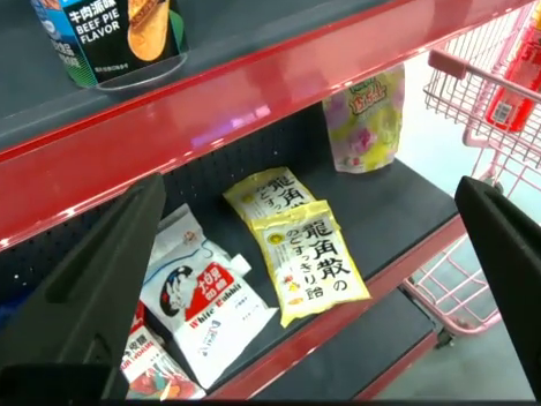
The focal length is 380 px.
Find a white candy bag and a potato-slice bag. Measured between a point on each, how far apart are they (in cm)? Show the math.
White candy bag: pixel (213, 314), depth: about 52.9 cm
Potato-slice bag: pixel (314, 273), depth: about 57.0 cm
Offset across the image: about 15.1 cm
Depth offset = 57.0 - 52.9 = 4.1 cm
Distance = sqrt(offset across the image^2 + depth offset^2) = sqrt(15.1^2 + 4.1^2) = 15.6 cm
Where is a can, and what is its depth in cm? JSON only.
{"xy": [114, 29], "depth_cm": 17.5}
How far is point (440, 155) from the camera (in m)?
1.439
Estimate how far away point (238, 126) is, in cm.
21.8
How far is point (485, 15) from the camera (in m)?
0.304
